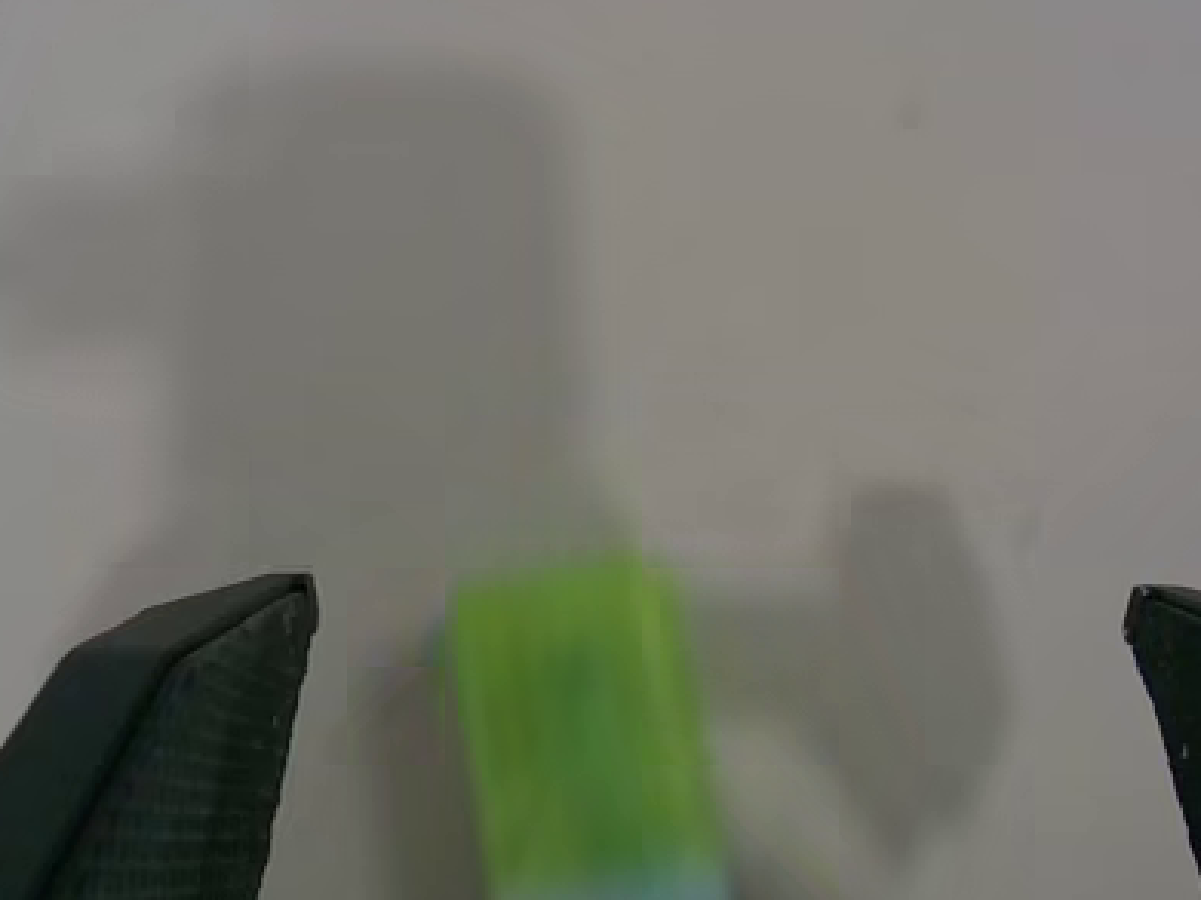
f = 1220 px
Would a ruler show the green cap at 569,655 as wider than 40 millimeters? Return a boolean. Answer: False
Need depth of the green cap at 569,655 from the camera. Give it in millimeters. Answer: Looks like 124 millimeters.
